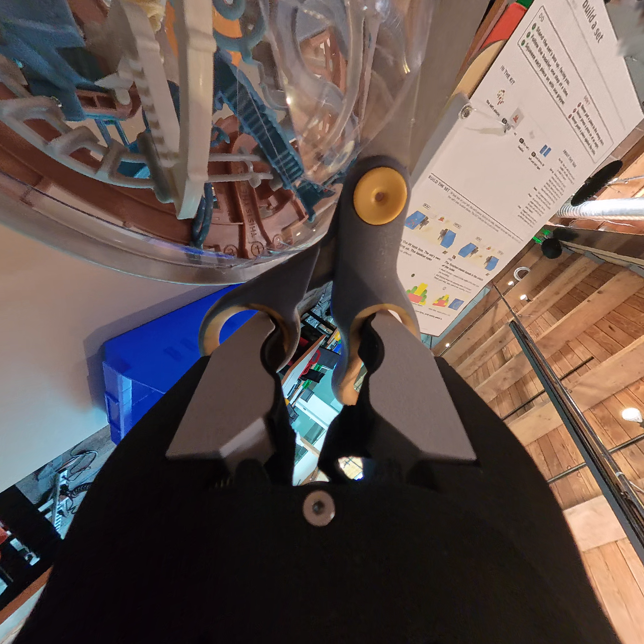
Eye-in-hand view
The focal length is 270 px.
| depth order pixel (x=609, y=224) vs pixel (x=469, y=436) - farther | Pixel (x=609, y=224) |
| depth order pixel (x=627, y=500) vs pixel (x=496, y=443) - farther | Pixel (x=627, y=500) |
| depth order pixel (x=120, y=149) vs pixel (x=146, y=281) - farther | Pixel (x=146, y=281) |
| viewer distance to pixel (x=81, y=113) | 0.086 m |
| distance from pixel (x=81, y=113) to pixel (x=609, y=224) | 5.841 m |
